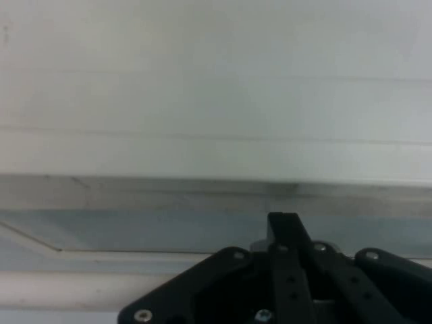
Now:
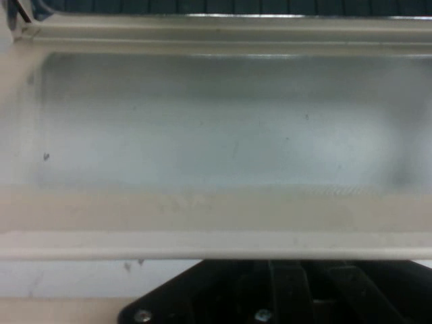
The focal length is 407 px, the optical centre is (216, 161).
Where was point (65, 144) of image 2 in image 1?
out of view
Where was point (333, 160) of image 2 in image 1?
out of view
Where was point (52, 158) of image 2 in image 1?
out of view
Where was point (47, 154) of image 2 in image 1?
out of view
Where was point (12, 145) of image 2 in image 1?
out of view
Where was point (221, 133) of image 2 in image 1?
out of view
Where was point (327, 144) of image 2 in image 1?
out of view
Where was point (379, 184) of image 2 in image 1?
out of view
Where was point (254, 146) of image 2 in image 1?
out of view
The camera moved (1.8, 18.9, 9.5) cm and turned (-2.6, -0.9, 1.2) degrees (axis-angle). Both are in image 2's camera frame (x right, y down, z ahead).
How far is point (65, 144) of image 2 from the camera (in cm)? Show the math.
Same point in image 1: out of view, so can't triangulate
Depth ≈ 34.7 cm
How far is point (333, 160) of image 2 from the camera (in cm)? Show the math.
Same point in image 1: out of view, so can't triangulate
Depth ≈ 34.9 cm
